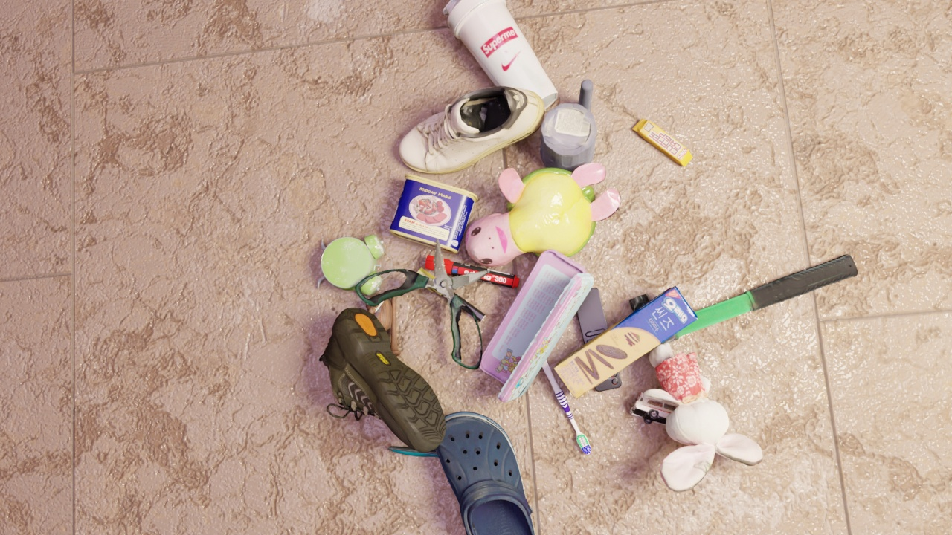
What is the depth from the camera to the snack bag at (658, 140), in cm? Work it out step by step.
Opposite edges: (637, 122), (690, 161)
Real size across the view ≈ 10.1 cm
Size in the image = √((690 − 637)² + (161 − 122)²) = 66 px
Focal length ≈ 680 px
Depth = focal length × real size / size in the image = 680 × 10.1 / 66 = 104.1 cm
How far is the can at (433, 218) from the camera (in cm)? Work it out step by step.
Opposite edges: (398, 202), (467, 224)
Real size across the view ≈ 11.2 cm
Size in the image = √((467 − 398)² + (224 − 202)²) = 72 px
Depth = focal length × real size / size in the image = 680 × 11.2 / 72 = 105.8 cm
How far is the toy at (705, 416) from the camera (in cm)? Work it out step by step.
Opposite edges: (662, 343), (750, 465)
Real size across the view ≈ 20.4 cm
Size in the image = √((750 − 662)² + (465 − 343)²) = 150 px
Depth = focal length × real size / size in the image = 680 × 20.4 / 150 = 92.5 cm
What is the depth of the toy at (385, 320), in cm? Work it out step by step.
Opposite edges: (371, 306), (400, 354)
Real size across the view ≈ 8.4 cm
Size in the image = √((400 − 371)² + (354 − 306)²) = 56 px
Depth = focal length × real size / size in the image = 680 × 8.4 / 56 = 102.0 cm
